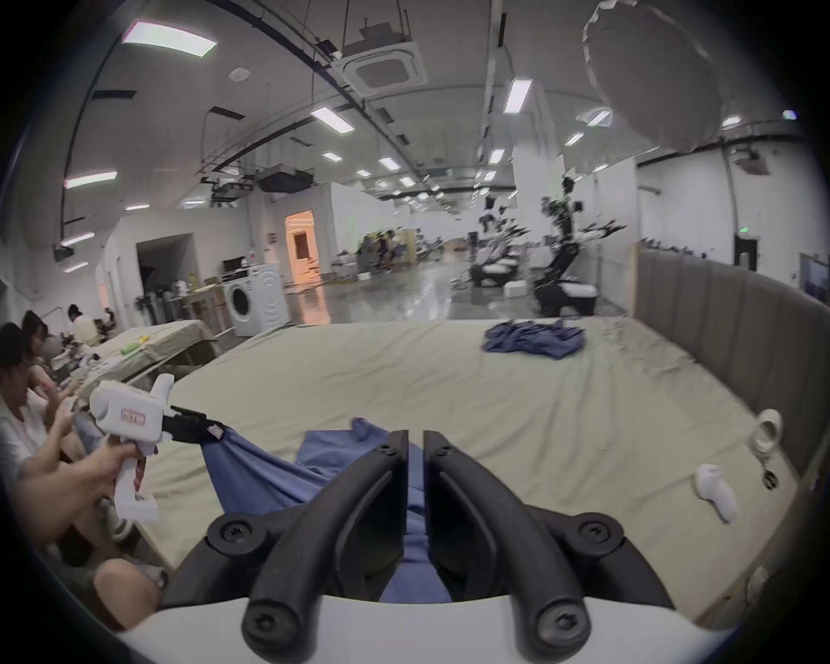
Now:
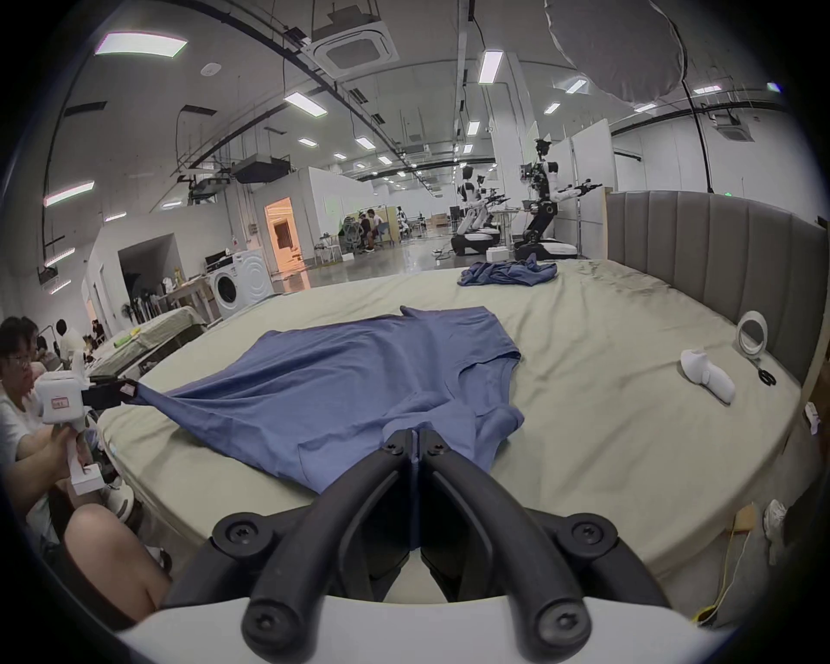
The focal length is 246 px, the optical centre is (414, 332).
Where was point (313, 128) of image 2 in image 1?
[338, 144]
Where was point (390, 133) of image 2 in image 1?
[414, 154]
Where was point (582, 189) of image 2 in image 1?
[606, 231]
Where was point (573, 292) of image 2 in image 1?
[601, 373]
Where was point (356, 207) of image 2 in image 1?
[376, 226]
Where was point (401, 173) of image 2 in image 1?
[422, 194]
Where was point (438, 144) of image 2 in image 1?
[460, 169]
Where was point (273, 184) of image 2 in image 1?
[295, 195]
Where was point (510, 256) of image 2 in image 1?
[528, 293]
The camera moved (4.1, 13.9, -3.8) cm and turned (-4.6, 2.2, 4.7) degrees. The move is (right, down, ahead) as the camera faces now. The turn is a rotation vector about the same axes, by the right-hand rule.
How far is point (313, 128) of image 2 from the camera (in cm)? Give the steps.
In image 1: (338, 144)
Lens distortion: too large to triangulate
Depth by eye ≈ 543.4 cm
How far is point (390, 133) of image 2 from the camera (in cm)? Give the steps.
In image 1: (414, 154)
Lens distortion: too large to triangulate
Depth by eye ≈ 646.3 cm
